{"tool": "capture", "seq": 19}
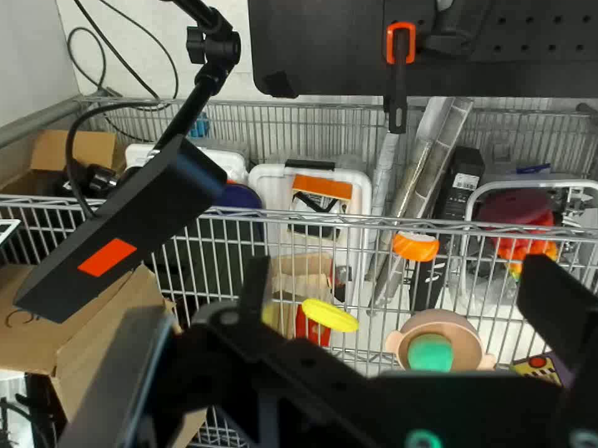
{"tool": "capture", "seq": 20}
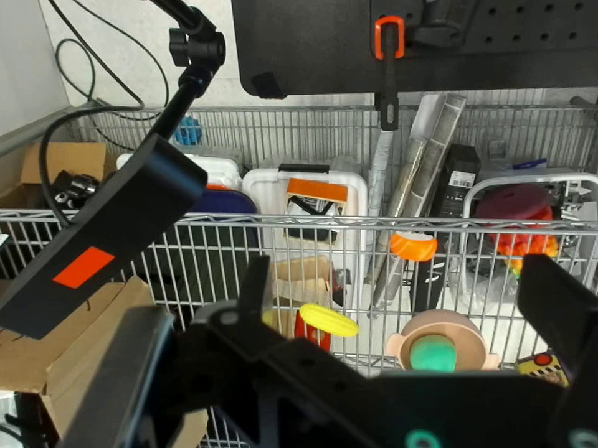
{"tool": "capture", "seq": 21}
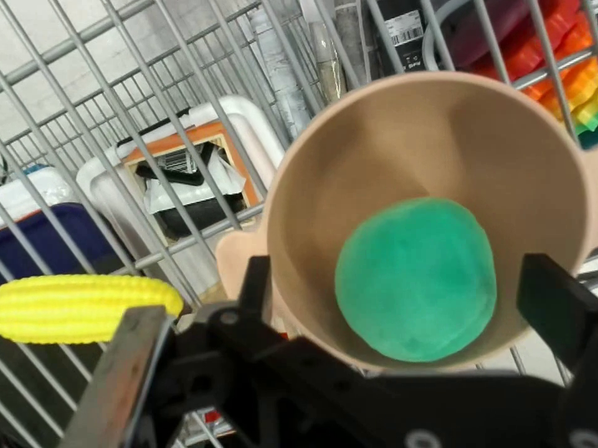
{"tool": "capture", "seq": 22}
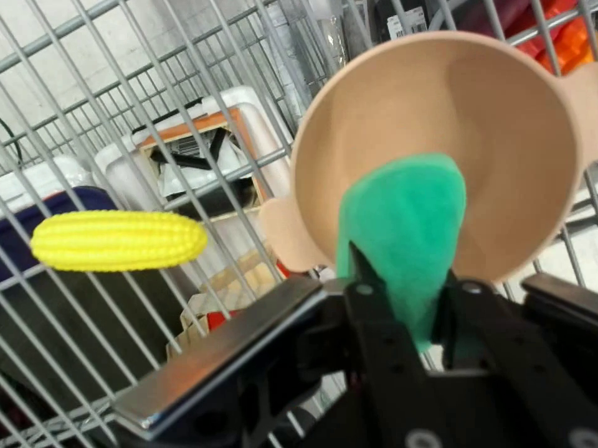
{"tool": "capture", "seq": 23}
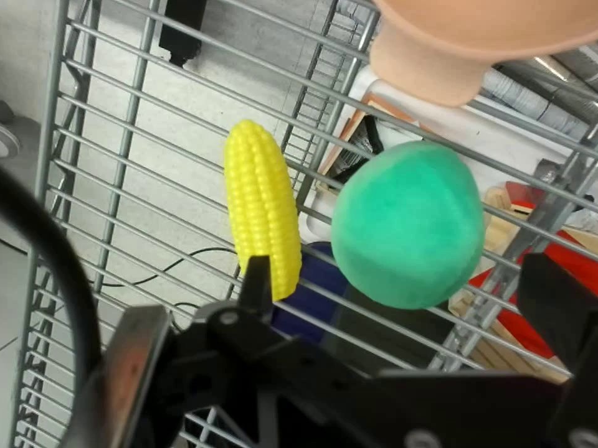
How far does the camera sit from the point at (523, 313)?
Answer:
6.3 inches.
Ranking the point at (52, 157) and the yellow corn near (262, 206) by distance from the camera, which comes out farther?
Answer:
The point at (52, 157).
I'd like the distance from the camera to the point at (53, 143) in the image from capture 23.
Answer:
11.5 inches.
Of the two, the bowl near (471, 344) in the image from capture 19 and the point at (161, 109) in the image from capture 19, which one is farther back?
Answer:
The point at (161, 109) in the image from capture 19.
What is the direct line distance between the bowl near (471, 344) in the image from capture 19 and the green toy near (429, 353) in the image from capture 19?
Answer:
2.4 inches.
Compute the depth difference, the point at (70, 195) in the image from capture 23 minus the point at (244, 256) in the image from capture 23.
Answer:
2.9 inches.
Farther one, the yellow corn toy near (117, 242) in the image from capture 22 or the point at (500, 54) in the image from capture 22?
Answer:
The yellow corn toy near (117, 242) in the image from capture 22.
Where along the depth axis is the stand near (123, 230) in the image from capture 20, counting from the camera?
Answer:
9.5 inches.
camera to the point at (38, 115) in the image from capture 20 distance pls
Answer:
50.9 inches.
